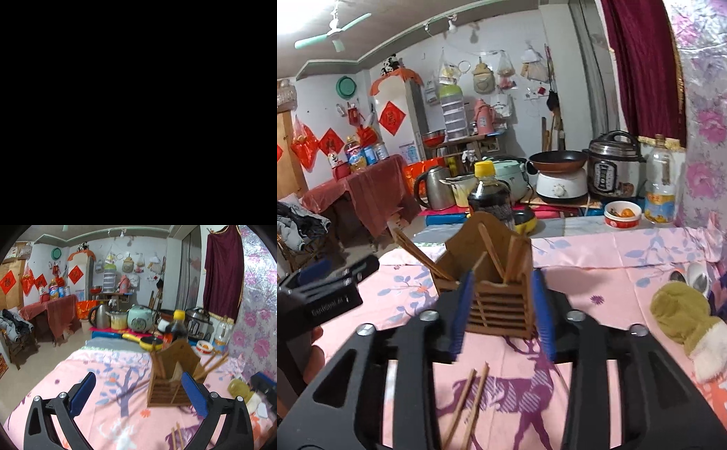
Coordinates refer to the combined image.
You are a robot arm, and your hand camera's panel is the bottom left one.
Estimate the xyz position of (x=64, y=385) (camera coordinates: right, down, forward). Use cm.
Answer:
(-26.8, 15.4, 29.2)

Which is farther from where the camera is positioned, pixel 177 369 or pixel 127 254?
pixel 127 254

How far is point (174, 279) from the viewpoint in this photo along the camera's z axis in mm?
1807

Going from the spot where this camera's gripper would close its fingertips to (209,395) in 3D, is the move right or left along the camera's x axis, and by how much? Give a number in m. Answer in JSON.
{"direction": "right", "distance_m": 0.058}

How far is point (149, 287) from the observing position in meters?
2.100

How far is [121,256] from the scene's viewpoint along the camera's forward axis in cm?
174.7

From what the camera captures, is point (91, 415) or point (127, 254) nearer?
point (91, 415)

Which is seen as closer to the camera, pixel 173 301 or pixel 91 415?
pixel 91 415

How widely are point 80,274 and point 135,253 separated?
1.254m

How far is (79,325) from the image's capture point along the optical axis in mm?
2010

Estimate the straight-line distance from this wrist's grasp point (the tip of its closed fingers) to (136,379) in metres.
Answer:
0.273

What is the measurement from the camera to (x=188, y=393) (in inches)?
3.58

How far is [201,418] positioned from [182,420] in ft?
0.223

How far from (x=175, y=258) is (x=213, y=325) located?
1721 millimetres

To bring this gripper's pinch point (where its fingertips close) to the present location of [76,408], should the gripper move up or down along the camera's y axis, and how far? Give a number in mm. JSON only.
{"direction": "down", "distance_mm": 18}

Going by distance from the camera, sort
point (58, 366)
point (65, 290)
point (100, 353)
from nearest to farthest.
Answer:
point (58, 366) < point (100, 353) < point (65, 290)

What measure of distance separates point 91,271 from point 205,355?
2.579 m

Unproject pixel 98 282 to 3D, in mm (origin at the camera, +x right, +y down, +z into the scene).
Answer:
(-954, -1402, 2047)

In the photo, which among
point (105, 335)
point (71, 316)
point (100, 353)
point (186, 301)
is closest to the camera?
point (100, 353)

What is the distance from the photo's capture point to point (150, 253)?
1.680 meters

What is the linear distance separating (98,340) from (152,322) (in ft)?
1.540

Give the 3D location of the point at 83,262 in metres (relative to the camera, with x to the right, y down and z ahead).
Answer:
(-1.162, -1.690, 1.516)

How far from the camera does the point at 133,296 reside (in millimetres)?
2206

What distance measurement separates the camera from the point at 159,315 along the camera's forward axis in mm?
920

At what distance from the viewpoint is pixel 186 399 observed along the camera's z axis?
0.262 meters

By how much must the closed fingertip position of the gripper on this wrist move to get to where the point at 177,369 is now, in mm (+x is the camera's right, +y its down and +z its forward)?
(101, 35, 129)

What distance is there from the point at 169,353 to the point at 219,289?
0.917 metres
